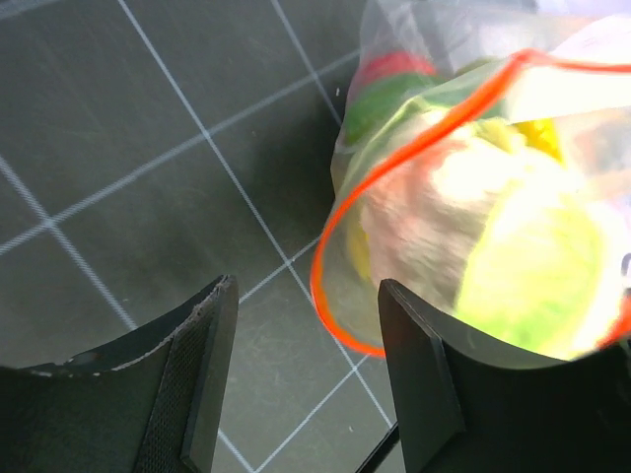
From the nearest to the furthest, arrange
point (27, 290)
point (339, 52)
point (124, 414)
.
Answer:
point (124, 414) < point (27, 290) < point (339, 52)

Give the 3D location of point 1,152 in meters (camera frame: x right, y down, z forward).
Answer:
(-0.171, -0.047, 0.208)

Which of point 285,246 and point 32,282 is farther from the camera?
point 285,246

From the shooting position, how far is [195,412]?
0.315 ft

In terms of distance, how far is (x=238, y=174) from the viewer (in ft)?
0.900

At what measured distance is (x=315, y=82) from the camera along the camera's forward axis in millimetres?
308

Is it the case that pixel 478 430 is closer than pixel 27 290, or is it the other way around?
pixel 478 430

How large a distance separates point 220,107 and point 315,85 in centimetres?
8.2

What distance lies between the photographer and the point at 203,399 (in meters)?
0.103

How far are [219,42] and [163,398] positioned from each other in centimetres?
25.9

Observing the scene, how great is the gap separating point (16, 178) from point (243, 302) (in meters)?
0.151

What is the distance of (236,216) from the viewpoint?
27.3 centimetres

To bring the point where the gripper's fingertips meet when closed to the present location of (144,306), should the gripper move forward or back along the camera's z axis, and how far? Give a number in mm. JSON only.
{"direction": "forward", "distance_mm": 93}

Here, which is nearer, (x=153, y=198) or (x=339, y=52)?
(x=153, y=198)

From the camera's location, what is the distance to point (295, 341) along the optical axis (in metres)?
0.294

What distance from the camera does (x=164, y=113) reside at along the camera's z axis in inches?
9.83

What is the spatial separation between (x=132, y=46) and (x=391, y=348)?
240 mm

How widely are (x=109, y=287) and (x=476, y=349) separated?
0.724ft

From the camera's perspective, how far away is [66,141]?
22.3 centimetres

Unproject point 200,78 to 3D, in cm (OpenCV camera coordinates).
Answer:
(-7.9, -10.9, 26.2)

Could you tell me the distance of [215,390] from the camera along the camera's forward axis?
11.7cm

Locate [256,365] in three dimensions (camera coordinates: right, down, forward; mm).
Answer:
(-43, 91, 278)

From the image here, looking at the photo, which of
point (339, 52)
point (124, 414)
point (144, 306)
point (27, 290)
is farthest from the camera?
point (339, 52)

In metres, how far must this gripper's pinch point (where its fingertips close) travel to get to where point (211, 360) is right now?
0.050

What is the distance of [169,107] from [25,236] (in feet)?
0.372

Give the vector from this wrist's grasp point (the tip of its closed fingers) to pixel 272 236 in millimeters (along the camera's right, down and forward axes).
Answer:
(-29, -19, 137)

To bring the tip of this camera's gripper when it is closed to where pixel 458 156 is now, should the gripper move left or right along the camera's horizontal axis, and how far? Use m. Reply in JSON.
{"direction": "right", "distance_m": 0.056}
